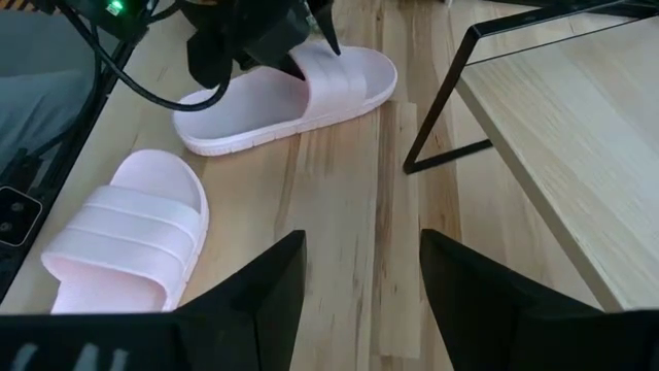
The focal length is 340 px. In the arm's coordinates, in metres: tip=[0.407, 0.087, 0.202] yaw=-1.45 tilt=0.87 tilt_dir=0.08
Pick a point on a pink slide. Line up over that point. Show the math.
Pink slide: pixel (119, 258)
Where the gripper would land: (336, 324)
Error right in the image ≈ -0.165 m
Error up in the image ≈ 0.036 m
Image right, in the arm's axes = (cos(yaw), sin(yaw)) = (cos(-1.45), sin(-1.45)) = (0.121, -0.993)
Image up, in the arm's axes = (-sin(yaw), cos(yaw)) = (0.993, 0.121)
Move = error right · image right + error up · image up = -0.165 · (0.121, -0.993) + 0.036 · (0.993, 0.121) = (0.016, 0.168) m
New position = tip + move = (0.407, 0.087) + (0.016, 0.168) = (0.423, 0.255) m
Length of the move = √(0.016² + 0.168²) = 0.169 m
Already lined up (within 0.02 m)? 0.169 ≥ 0.02, so no
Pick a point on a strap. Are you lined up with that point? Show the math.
Strap: pixel (333, 72)
Where the gripper would land: (336, 324)
Error right in the image ≈ -0.008 m
Error up in the image ≈ 0.236 m
Image right, in the arm's axes = (cos(yaw), sin(yaw)) = (cos(-1.45), sin(-1.45)) = (0.121, -0.993)
Image up, in the arm's axes = (-sin(yaw), cos(yaw)) = (0.993, 0.121)
Move = error right · image right + error up · image up = -0.008 · (0.121, -0.993) + 0.236 · (0.993, 0.121) = (0.233, 0.036) m
New position = tip + move = (0.407, 0.087) + (0.233, 0.036) = (0.640, 0.123) m
Length of the move = √(0.233² + 0.036²) = 0.236 m
Lined up (within 0.02 m)? 0.236 ≥ 0.02, so no
